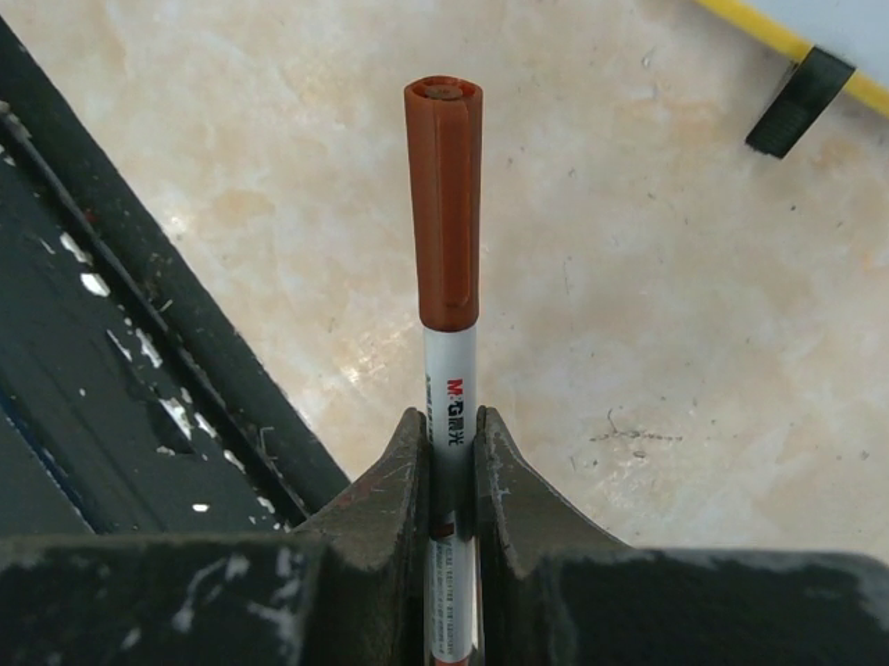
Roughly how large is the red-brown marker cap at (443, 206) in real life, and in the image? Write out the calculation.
Physical size ≈ 4.2 cm
Edge pixels: (443, 77), (443, 330)
Size in the image = 330 − 77 = 253 px
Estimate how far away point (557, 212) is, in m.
0.213
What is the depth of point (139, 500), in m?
0.230
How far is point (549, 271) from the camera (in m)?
0.215
